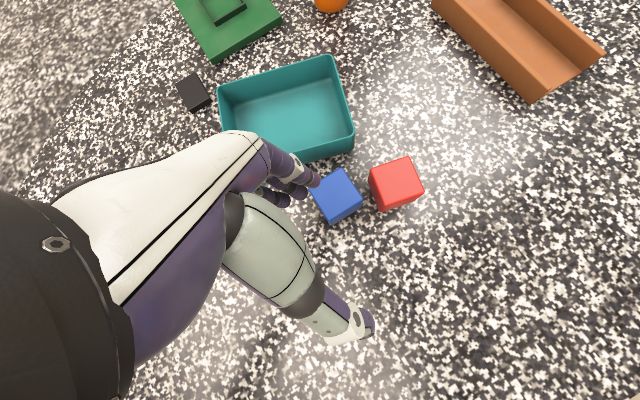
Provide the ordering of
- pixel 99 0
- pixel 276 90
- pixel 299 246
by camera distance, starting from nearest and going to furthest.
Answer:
pixel 299 246 → pixel 276 90 → pixel 99 0

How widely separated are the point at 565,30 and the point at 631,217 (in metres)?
0.253

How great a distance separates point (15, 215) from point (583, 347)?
0.446 metres

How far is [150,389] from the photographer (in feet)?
1.029

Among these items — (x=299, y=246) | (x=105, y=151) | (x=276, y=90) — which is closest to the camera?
(x=299, y=246)

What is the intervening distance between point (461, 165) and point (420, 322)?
210 millimetres

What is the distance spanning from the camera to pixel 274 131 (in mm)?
369

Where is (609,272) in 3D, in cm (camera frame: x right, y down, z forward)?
(33.8, 8.5, 28.3)

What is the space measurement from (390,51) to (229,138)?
1.223ft

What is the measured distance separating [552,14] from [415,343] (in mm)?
466

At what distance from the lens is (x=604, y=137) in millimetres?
315

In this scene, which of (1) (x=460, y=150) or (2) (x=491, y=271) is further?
(1) (x=460, y=150)

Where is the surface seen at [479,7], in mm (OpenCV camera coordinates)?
(243, -294, 369)

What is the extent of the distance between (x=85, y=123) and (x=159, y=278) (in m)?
0.540

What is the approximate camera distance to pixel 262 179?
0.113m

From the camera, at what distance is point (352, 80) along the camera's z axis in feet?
1.230

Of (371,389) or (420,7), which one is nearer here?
(371,389)

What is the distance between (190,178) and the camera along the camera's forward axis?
0.070 meters

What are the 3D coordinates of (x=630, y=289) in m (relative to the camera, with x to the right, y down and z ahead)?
(0.355, 0.102, 0.277)

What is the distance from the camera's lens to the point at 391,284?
307mm

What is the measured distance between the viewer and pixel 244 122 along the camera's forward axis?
14.89 inches

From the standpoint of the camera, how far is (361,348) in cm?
29.6
